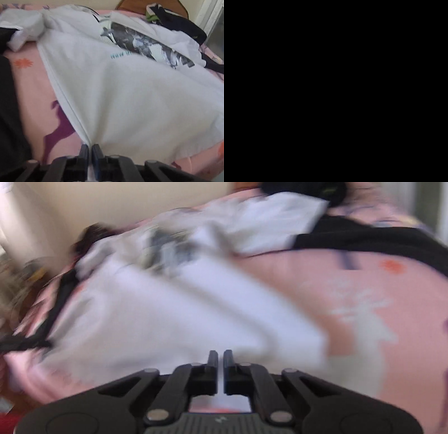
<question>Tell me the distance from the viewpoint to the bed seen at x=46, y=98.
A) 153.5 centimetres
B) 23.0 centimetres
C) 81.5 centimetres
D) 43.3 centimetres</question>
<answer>B) 23.0 centimetres</answer>
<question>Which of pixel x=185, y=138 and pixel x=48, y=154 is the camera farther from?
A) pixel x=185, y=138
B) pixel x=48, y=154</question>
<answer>A) pixel x=185, y=138</answer>
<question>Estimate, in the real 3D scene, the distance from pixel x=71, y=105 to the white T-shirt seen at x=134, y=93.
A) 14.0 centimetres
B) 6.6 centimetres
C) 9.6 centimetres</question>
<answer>C) 9.6 centimetres</answer>
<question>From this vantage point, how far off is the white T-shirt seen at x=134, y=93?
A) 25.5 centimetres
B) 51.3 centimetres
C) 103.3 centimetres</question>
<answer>A) 25.5 centimetres</answer>
